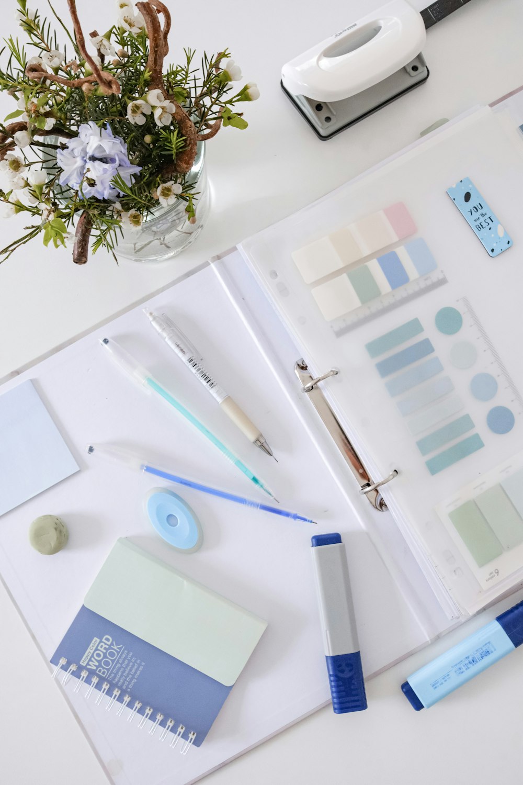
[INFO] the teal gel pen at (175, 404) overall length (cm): 16.0
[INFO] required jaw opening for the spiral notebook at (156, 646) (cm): 10.2
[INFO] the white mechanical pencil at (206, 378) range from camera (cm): 56.1
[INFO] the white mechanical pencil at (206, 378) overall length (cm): 13.2
